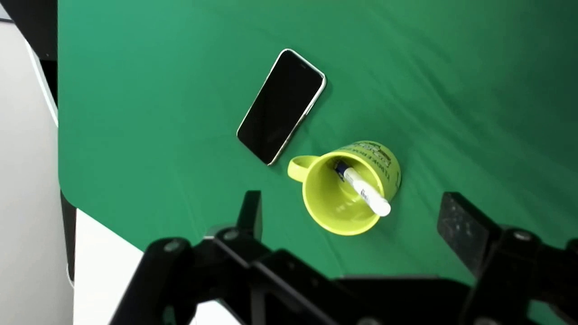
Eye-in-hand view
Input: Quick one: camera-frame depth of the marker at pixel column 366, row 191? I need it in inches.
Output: 12.3 inches
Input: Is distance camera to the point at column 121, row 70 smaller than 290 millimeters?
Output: no
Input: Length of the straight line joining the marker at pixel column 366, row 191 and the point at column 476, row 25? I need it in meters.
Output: 0.200 meters
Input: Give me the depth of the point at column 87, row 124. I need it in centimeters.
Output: 66.8 centimeters
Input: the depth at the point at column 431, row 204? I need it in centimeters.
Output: 38.2 centimeters
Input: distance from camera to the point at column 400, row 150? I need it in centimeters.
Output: 38.7 centimeters
